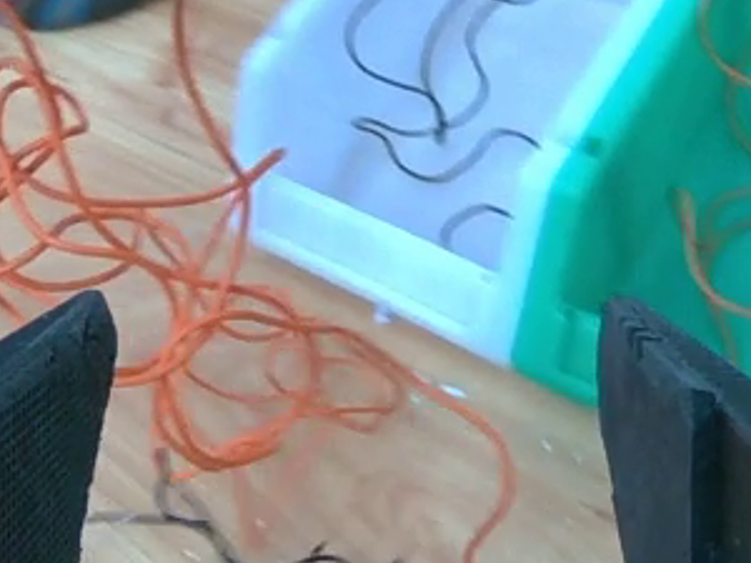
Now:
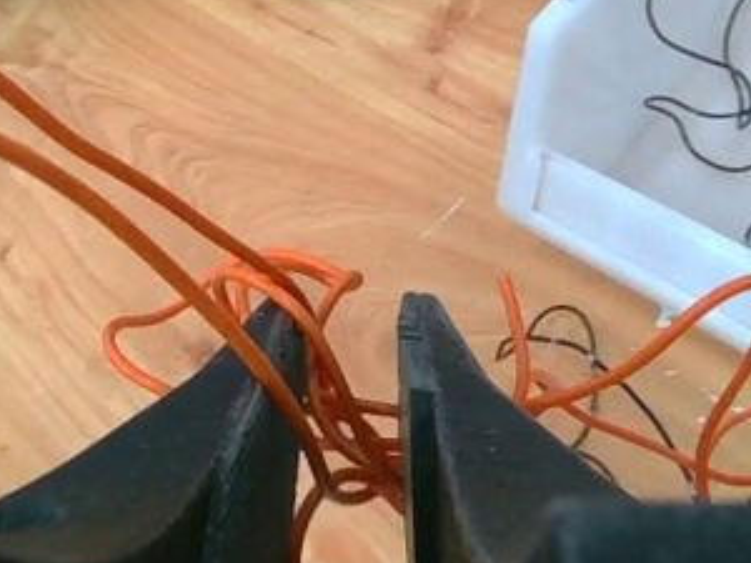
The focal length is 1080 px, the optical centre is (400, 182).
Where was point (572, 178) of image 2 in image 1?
[287, 195]
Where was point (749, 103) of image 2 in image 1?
[441, 121]
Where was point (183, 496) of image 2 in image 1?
on the gripper
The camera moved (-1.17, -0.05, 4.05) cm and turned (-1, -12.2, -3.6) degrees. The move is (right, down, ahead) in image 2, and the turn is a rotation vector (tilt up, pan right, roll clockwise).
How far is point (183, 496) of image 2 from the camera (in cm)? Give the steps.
Match in image 1: it moves with the camera, so can't triangulate
Depth by eye ≈ 7.8 cm
